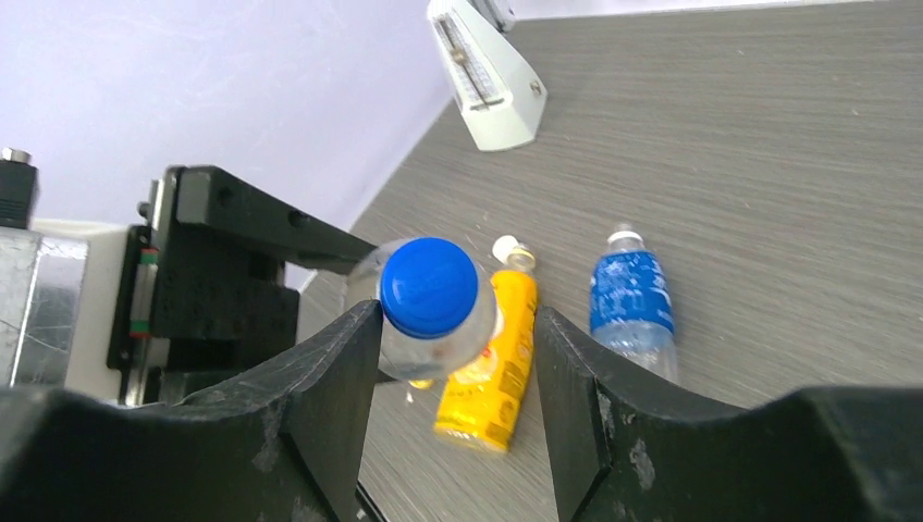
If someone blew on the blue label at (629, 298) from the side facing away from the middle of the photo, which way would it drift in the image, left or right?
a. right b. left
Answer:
b
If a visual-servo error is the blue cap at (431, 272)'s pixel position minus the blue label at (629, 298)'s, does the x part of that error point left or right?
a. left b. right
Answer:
a
